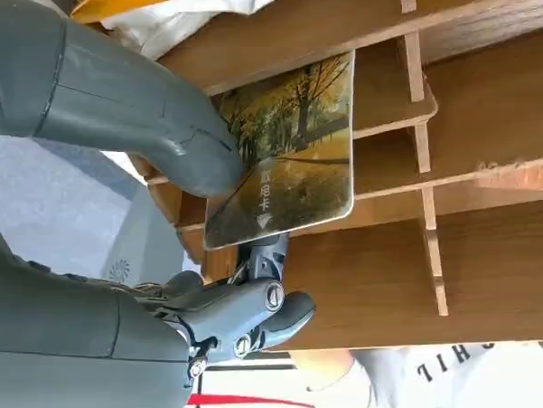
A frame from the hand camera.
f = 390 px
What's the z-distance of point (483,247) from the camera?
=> 0.207 meters.
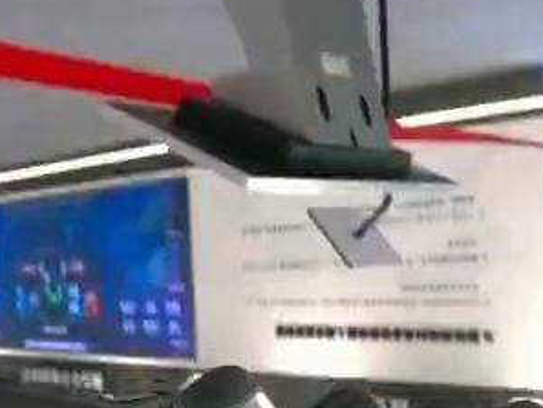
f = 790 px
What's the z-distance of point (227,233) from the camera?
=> 6.679 meters.
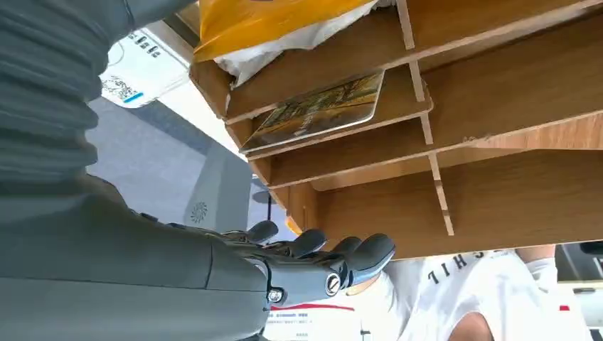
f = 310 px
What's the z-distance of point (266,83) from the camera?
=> 0.160 meters.
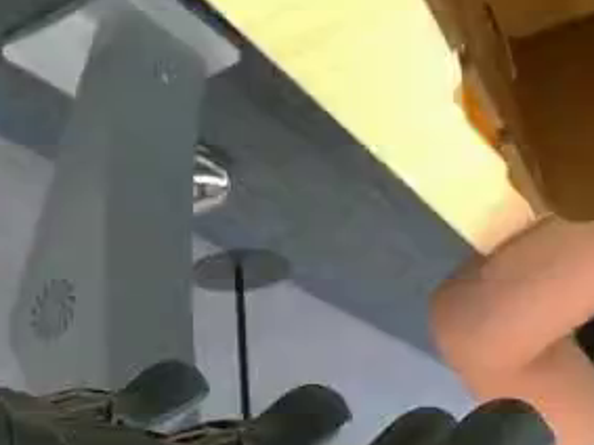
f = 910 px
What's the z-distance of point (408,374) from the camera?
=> 3.928 meters.
